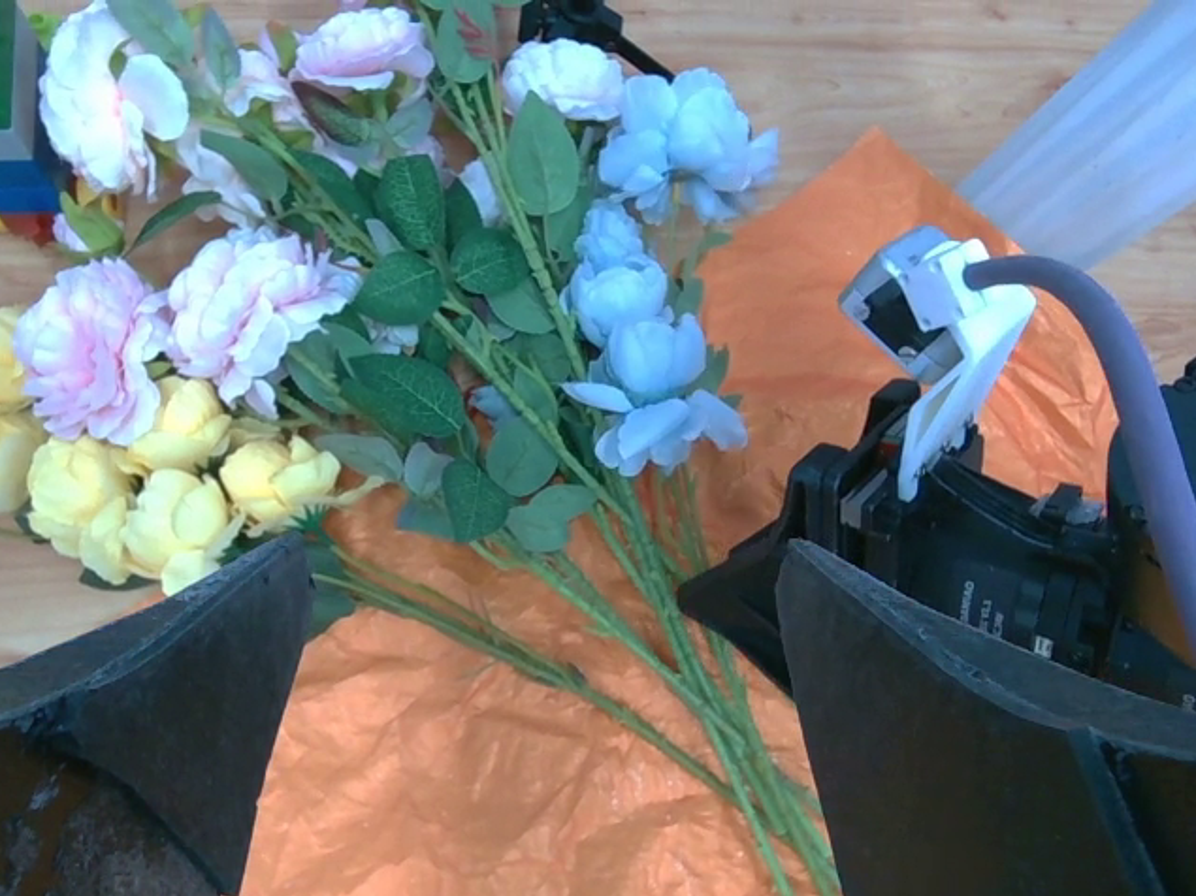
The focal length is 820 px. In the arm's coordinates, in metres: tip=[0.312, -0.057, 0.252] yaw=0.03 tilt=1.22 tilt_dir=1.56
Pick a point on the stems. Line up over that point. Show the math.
Stems: at (643, 565)
Going straight down, the gripper lands at: (476, 664)
Offset right in the picture ~ 0.072 m
Offset up in the picture ~ 0.044 m
Picture right, in the arm's axes = (cos(yaw), sin(yaw)) = (cos(0.03), sin(0.03)) = (1.000, 0.030)
Picture up, in the arm's axes = (-sin(yaw), cos(yaw)) = (-0.030, 1.000)
Move = offset right * picture right + offset up * picture up = 0.072 * (1.000, 0.030) + 0.044 * (-0.030, 1.000) = (0.071, 0.046) m
Target = tip + move = (0.312, -0.057) + (0.071, 0.046) = (0.383, -0.011) m
Length of the move = sqrt(0.071**2 + 0.046**2) = 0.085 m
Lined up before the move (within 0.02 m)? 0.085 >= 0.02, so no
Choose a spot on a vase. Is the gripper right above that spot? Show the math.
Vase: at (1151, 113)
Going straight down, the gripper lands at: (476, 664)
Offset right in the picture ~ 0.267 m
Offset up in the picture ~ 0.218 m
Picture right, in the arm's axes = (cos(yaw), sin(yaw)) = (cos(0.03), sin(0.03)) = (1.000, 0.030)
Picture up, in the arm's axes = (-sin(yaw), cos(yaw)) = (-0.030, 1.000)
Move = offset right * picture right + offset up * picture up = 0.267 * (1.000, 0.030) + 0.218 * (-0.030, 1.000) = (0.260, 0.226) m
Target = tip + move = (0.312, -0.057) + (0.260, 0.226) = (0.572, 0.169) m
Length of the move = sqrt(0.260**2 + 0.226**2) = 0.344 m
Lined up (within 0.02 m)? 0.344 >= 0.02, so no
